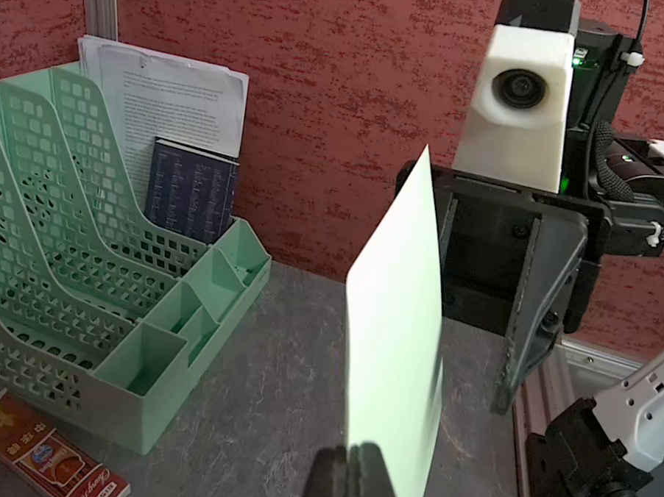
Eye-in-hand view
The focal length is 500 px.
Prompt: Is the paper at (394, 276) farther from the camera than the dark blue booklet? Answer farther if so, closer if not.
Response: Closer.

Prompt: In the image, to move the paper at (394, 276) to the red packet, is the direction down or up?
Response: Down.

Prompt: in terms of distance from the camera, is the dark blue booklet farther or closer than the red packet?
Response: Farther.

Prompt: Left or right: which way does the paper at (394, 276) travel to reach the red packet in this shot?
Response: Left.

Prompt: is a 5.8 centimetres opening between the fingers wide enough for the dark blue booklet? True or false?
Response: False.

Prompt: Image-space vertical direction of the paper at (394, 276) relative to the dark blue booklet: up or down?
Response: Down.

